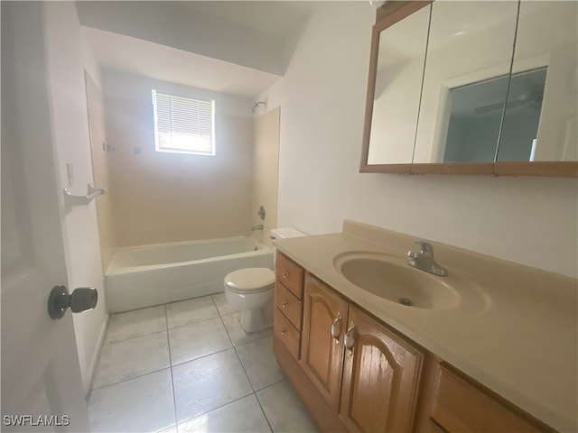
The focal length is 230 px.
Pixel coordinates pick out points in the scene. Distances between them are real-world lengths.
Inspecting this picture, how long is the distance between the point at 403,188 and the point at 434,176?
0.17 meters

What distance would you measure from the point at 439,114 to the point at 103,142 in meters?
2.64

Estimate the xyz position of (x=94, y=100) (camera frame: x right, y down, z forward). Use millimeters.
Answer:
(-1572, -937, 1871)

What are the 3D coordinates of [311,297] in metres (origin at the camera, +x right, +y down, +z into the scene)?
(0.10, 0.37, 1.06)

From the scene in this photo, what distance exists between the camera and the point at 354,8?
4.63 feet

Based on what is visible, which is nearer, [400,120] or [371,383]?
[371,383]

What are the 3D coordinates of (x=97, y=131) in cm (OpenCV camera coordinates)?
(-158, -70, 190)

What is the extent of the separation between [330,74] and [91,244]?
79.7 inches

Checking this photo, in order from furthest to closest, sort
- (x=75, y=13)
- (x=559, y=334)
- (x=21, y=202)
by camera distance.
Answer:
(x=75, y=13) → (x=559, y=334) → (x=21, y=202)

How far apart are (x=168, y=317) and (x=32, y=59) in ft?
6.54

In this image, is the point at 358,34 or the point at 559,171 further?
the point at 358,34

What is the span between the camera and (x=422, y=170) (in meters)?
1.06

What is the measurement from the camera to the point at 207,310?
207 centimetres

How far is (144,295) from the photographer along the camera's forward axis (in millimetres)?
2057

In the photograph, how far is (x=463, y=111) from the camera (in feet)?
3.14

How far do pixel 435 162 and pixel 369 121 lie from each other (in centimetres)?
46

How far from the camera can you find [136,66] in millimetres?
2123

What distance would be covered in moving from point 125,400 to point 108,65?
2658mm

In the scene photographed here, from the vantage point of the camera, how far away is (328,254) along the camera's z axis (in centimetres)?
112

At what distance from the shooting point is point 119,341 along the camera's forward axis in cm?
166

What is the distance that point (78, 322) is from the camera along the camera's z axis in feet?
3.92

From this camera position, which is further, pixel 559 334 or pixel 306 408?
pixel 306 408

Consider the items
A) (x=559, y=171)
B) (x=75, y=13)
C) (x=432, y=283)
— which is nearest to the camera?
(x=559, y=171)
